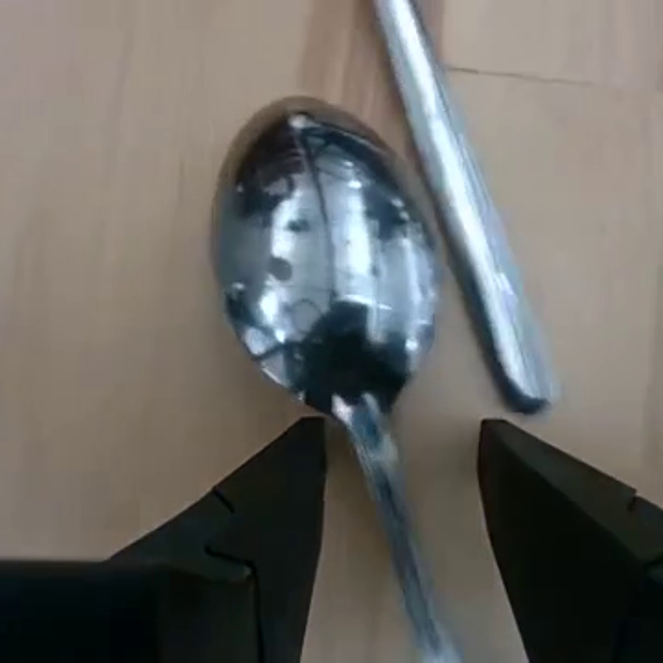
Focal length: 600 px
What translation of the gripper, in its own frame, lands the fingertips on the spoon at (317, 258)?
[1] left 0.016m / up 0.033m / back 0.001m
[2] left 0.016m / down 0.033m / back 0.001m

1

